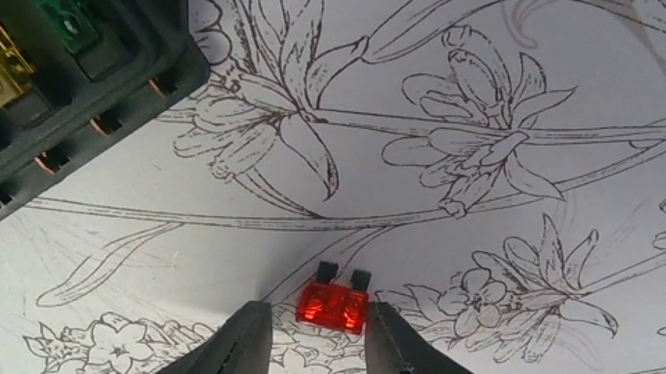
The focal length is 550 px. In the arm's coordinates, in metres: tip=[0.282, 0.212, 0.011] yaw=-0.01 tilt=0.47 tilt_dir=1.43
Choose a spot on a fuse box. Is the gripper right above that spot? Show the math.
Fuse box: pixel (33, 29)
Going straight down, the gripper lands at: (305, 314)
Gap right in the image ≈ -0.045 m
Gap up in the image ≈ 0.074 m
Image right, in the arm's axes = (cos(yaw), sin(yaw)) = (cos(-0.01), sin(-0.01)) = (1.000, -0.010)
Image up, in the arm's axes = (-sin(yaw), cos(yaw)) = (0.010, 1.000)
Move = gap right · image right + gap up · image up = -0.045 · (1.000, -0.010) + 0.074 · (0.010, 1.000) = (-0.044, 0.074) m
New position = tip + move = (0.282, 0.212) + (-0.044, 0.074) = (0.238, 0.286) m
Distance to move = √((-0.044)² + 0.074²) = 0.086 m
Lined up (within 0.02 m)? 0.086 ≥ 0.02, so no
